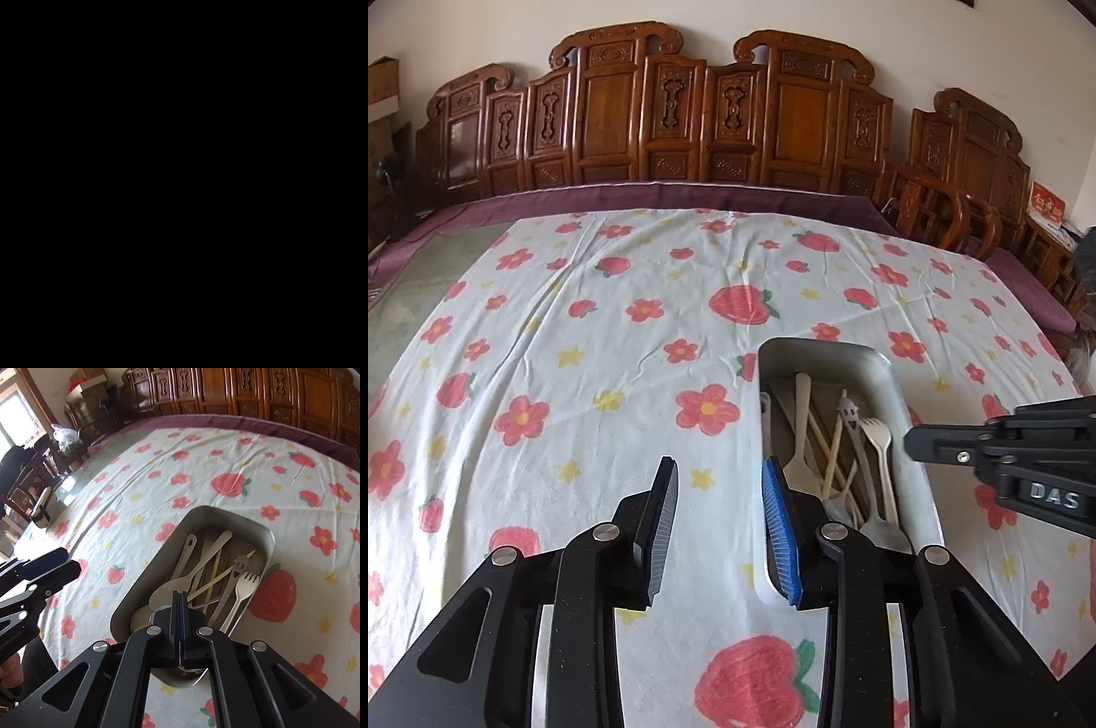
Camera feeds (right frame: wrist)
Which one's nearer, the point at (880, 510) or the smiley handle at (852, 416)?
point at (880, 510)
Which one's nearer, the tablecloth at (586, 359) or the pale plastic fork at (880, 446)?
pale plastic fork
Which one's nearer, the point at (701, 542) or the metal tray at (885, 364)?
point at (701, 542)
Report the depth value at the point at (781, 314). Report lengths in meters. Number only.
0.402
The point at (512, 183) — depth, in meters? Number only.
1.056
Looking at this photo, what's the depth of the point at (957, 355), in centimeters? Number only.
39.0
